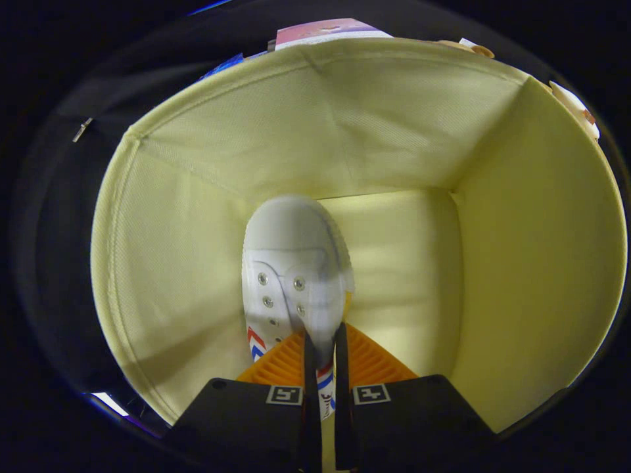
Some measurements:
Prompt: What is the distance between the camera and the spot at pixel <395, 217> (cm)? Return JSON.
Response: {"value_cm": 19.2}

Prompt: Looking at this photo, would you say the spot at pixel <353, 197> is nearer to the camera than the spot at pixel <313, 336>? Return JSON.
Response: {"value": false}

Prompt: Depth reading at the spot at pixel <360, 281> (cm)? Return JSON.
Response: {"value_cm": 20.0}

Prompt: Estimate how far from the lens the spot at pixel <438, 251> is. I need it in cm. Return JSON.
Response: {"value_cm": 17.8}

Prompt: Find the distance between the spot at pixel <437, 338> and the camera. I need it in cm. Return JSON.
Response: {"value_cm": 17.3}

